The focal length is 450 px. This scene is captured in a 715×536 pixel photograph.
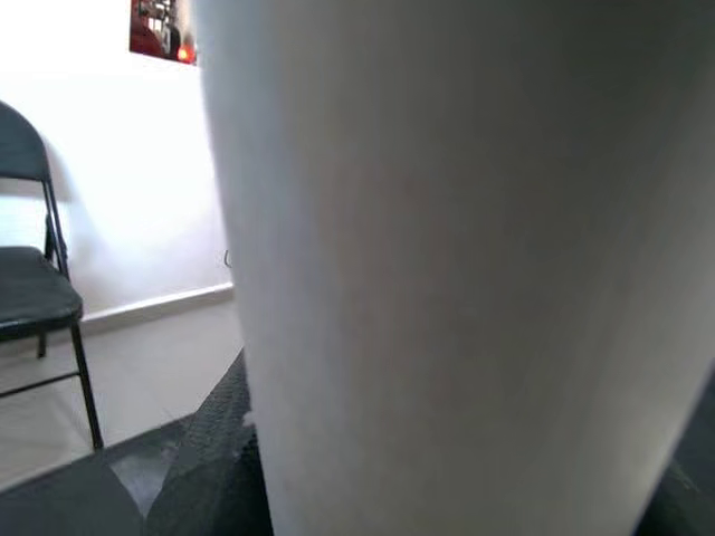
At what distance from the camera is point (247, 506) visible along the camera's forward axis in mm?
61

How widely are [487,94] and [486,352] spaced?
26mm

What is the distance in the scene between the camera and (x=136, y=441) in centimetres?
27.6

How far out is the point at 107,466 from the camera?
25.7 centimetres

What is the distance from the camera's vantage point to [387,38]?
0.040 meters

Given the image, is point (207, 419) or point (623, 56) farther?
point (207, 419)

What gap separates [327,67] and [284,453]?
0.160 feet

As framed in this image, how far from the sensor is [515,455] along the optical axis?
54 millimetres

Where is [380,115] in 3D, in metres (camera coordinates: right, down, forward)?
(0.002, -0.014, 0.042)

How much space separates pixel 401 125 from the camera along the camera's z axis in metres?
0.042

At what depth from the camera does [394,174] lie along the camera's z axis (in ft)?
0.143

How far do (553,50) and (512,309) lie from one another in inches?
0.96

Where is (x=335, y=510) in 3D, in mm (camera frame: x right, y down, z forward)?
(-3, 33, 61)

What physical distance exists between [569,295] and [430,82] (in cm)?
2.5

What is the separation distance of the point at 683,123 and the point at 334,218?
0.110 ft

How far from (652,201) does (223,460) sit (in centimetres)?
6.0

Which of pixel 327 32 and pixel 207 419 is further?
pixel 207 419

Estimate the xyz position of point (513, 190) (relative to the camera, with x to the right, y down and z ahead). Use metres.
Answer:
(0.015, -0.007, 0.042)

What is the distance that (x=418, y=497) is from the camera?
0.186 feet

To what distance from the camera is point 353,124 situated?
43 millimetres
